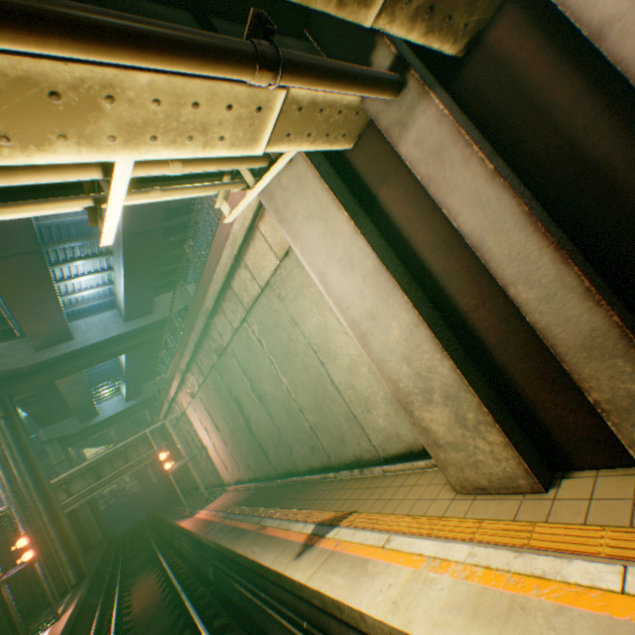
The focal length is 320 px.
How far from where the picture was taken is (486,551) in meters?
3.25

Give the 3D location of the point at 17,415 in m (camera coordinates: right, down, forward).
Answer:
(-19.25, 6.27, 20.36)

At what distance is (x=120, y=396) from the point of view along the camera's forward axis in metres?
44.6

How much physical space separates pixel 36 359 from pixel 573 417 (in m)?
27.6

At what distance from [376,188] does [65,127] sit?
3.14 m

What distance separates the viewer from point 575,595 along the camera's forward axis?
7.88 ft

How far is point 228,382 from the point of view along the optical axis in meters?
11.6

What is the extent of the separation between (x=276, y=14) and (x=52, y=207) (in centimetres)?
309

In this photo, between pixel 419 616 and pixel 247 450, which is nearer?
pixel 419 616

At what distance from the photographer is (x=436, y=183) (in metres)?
3.15

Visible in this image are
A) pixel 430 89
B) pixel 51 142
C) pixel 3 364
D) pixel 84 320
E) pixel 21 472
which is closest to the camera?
pixel 51 142

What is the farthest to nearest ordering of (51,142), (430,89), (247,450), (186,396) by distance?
(186,396) → (247,450) → (430,89) → (51,142)

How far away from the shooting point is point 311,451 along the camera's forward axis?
893 cm

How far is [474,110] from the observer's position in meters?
3.03

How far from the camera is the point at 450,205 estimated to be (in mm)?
3127

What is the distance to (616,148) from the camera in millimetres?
2461

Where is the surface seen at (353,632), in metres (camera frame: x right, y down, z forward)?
(0.46, 3.98, 4.02)

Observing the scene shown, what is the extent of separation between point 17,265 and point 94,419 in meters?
35.7

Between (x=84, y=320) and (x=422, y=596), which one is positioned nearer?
(x=422, y=596)

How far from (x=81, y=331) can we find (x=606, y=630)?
28.1 meters

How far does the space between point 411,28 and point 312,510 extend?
796 centimetres

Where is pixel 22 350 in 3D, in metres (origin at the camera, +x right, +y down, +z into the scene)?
(-19.33, 2.18, 20.80)
